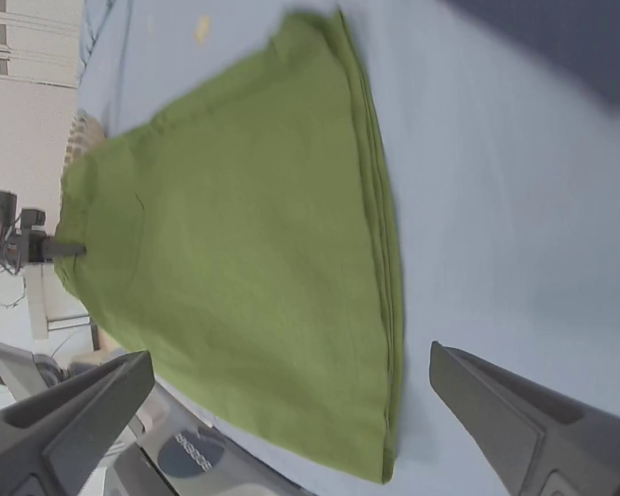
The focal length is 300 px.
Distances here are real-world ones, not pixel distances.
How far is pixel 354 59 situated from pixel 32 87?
2850 millimetres

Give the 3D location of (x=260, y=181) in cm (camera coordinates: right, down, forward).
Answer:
(-3.2, -4.3, 19.0)

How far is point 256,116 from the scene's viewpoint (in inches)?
7.60

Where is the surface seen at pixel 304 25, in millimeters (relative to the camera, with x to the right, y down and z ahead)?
(-1, -135, 153)

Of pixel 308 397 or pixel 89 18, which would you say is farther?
pixel 89 18

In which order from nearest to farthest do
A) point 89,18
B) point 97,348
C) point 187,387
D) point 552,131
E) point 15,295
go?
1. point 552,131
2. point 187,387
3. point 89,18
4. point 15,295
5. point 97,348

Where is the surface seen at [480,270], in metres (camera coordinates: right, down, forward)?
(0.074, 0.011, 0.122)

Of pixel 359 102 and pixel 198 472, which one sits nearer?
pixel 359 102

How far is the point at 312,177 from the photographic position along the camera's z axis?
0.169 metres

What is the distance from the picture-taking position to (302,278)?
17.5 cm

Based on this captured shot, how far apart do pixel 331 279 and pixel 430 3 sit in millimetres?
153

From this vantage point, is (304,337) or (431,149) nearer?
(431,149)

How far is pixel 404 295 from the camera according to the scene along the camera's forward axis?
147 millimetres

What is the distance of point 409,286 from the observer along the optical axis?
14.5 centimetres

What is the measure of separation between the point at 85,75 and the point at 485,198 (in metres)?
1.432

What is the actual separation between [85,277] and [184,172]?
0.261 m

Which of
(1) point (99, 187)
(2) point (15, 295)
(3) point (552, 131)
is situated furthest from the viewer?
(2) point (15, 295)

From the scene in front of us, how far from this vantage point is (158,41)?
13.14 inches

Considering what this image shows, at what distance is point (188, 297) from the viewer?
0.830 ft

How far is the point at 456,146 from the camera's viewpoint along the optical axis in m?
0.122

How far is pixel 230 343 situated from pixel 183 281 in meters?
0.079

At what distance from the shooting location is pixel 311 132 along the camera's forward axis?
167 millimetres

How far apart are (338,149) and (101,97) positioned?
0.761m
